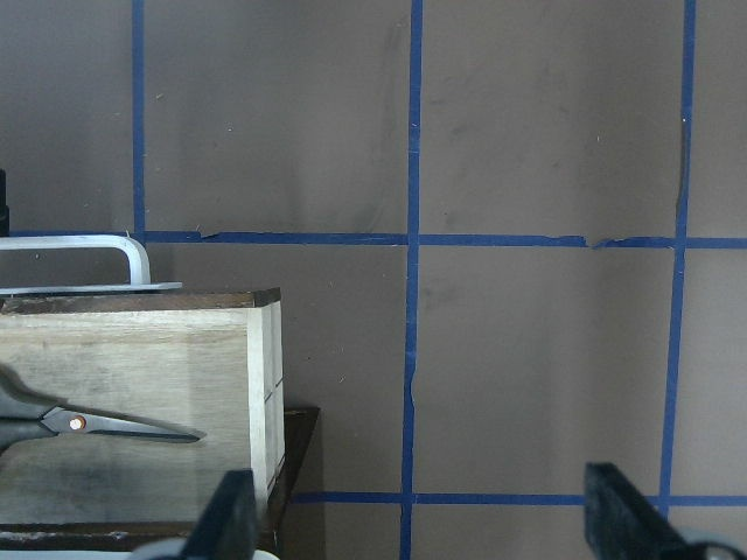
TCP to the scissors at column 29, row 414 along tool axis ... 18.7 centimeters
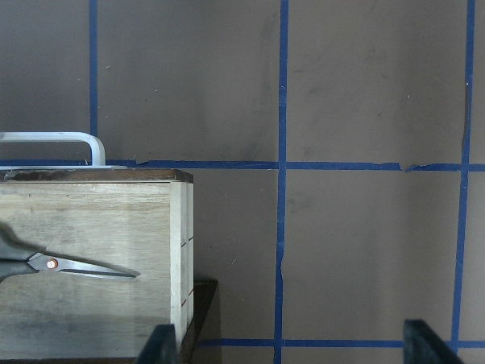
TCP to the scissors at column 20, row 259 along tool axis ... 20.4 centimeters
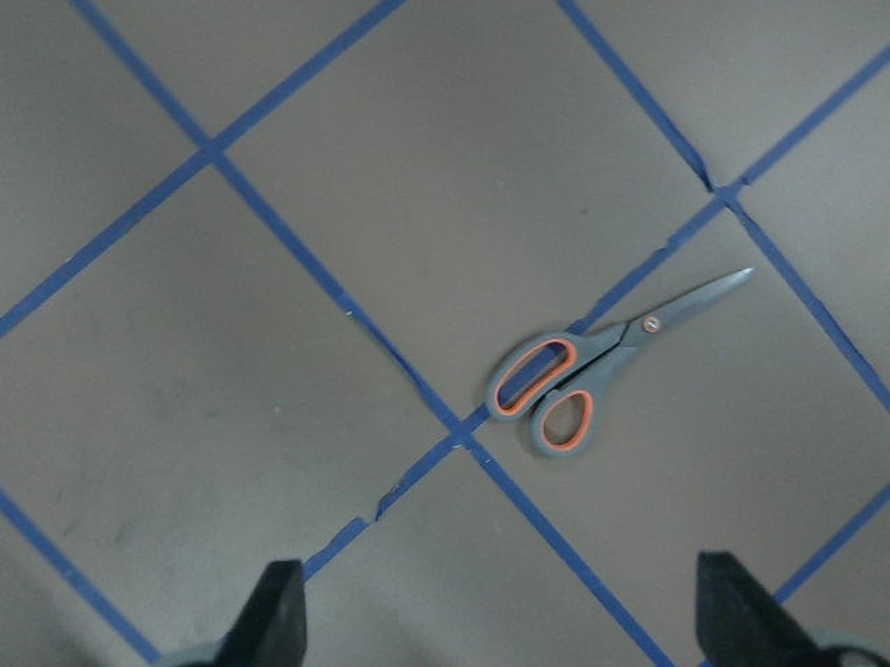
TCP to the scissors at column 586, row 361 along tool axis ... 26.3 centimeters
